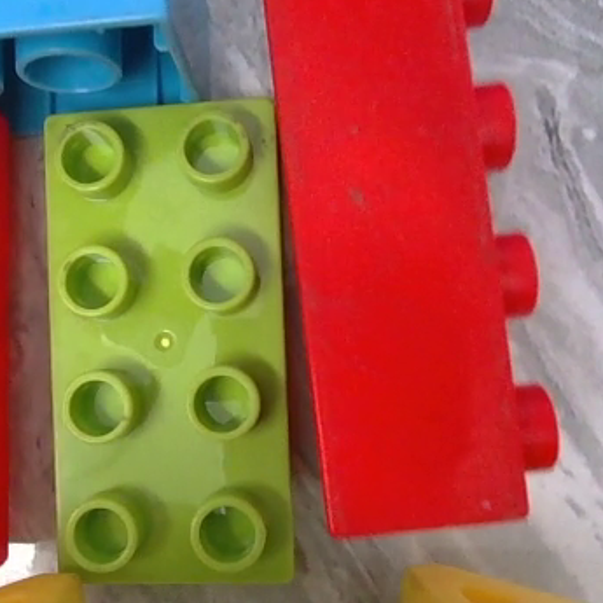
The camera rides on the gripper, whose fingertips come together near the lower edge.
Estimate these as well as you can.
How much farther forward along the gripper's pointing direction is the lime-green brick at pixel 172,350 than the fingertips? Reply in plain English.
The axial distance from the jaws to the lime-green brick at pixel 172,350 is 11 millimetres.
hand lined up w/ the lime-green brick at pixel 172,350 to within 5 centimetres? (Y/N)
Y
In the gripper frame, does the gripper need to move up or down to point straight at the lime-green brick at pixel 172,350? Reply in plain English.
For pointing at the lime-green brick at pixel 172,350, the required vertical shift in the end effector's frame is up.
